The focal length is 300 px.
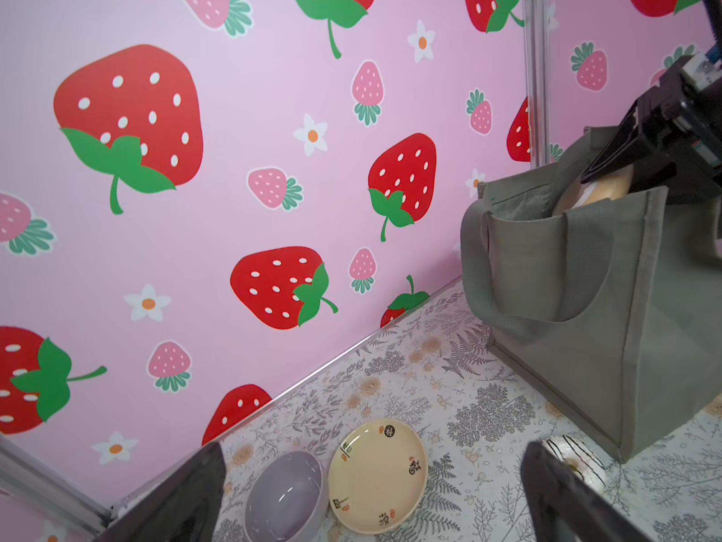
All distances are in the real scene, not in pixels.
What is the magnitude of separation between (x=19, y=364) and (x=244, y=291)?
298 mm

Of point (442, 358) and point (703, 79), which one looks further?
point (442, 358)

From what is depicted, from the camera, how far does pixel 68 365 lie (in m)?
0.458

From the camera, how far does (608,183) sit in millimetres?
265

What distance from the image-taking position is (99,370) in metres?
0.476

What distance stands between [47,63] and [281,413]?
581 mm

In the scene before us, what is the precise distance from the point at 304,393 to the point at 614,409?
1.696 ft

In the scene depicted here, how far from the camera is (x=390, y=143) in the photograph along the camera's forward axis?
2.000 ft

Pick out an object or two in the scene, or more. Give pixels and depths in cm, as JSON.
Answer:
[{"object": "loop handles", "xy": [469, 268], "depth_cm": 37.9}]

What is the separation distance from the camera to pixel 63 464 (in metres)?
0.485

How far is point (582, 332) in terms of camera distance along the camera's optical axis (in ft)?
1.031

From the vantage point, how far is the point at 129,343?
1.587 feet

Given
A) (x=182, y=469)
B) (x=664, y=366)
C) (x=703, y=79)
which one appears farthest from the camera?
(x=664, y=366)

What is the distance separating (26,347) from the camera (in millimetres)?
435

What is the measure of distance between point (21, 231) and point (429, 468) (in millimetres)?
607

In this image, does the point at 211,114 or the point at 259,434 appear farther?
the point at 259,434

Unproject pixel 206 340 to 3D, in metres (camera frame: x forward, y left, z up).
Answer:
(0.534, 0.264, -0.113)

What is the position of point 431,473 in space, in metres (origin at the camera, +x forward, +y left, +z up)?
(0.411, -0.100, -0.266)
